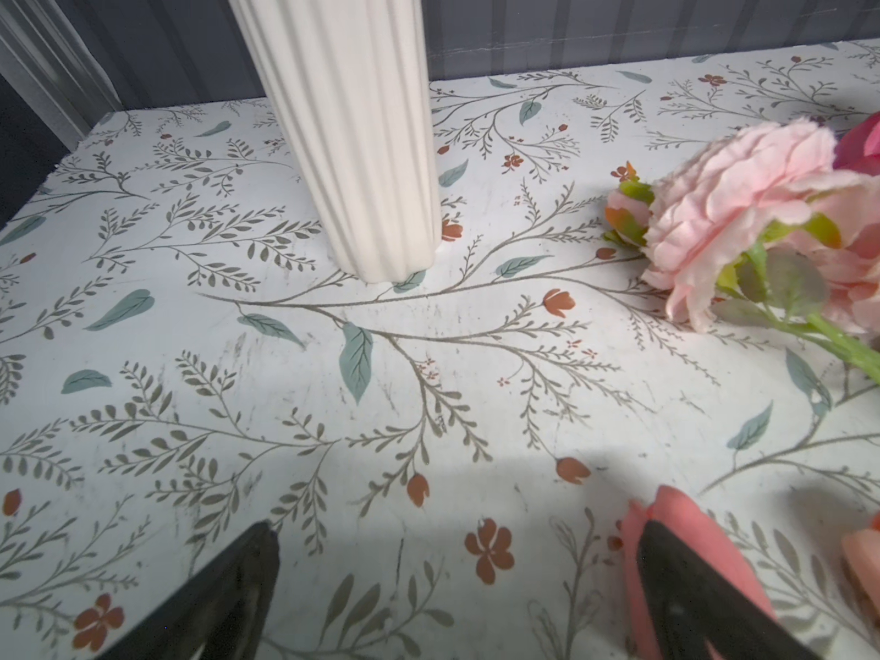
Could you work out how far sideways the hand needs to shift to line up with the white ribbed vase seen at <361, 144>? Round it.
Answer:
Close to 0.03 m to the left.
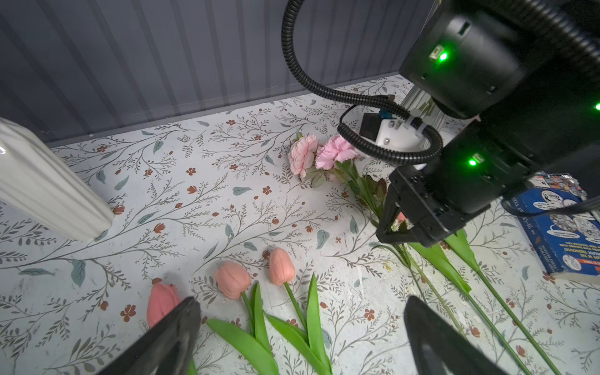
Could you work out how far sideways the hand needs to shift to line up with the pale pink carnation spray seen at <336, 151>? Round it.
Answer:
Close to 0.06 m to the right.
